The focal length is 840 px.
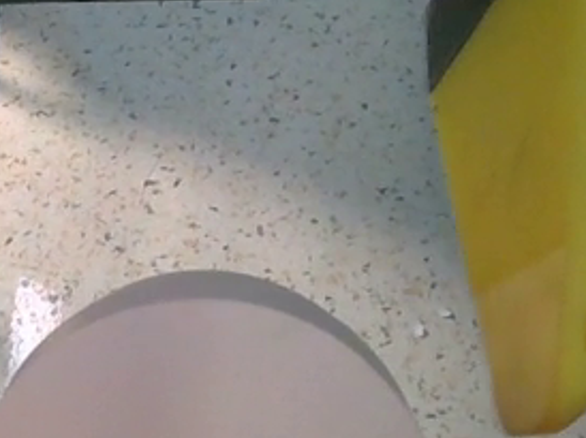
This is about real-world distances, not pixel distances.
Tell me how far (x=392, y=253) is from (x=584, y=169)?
0.693 ft

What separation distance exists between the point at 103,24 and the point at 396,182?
0.143 meters

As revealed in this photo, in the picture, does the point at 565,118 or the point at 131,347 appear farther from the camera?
the point at 565,118

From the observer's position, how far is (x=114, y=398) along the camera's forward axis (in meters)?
0.065

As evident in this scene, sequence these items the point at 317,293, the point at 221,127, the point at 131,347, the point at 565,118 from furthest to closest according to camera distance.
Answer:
the point at 221,127
the point at 317,293
the point at 565,118
the point at 131,347

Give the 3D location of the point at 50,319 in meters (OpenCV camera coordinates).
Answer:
(-0.089, 0.037, 0.298)

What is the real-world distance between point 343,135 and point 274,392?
266mm

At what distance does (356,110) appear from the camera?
0.333m

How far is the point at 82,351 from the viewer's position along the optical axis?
6.4 centimetres

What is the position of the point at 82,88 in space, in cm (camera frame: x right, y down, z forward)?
(-8.7, -5.3, 34.3)

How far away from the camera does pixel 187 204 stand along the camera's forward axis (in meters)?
0.317

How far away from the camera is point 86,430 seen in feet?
0.211

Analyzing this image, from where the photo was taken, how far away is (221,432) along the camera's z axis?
0.066 metres

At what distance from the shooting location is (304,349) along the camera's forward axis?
66 mm

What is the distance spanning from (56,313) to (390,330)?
12.0 cm

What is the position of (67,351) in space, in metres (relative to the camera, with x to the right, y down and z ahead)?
(-0.018, 0.010, 0.064)

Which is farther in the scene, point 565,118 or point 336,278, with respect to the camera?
point 336,278

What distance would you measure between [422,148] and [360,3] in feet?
0.239

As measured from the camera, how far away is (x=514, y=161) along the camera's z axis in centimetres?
10.8

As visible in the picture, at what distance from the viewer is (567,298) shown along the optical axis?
3.80 inches

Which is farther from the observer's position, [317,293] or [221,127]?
[221,127]

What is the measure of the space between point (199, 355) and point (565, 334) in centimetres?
4.9

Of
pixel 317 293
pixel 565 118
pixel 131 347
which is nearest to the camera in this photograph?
pixel 131 347
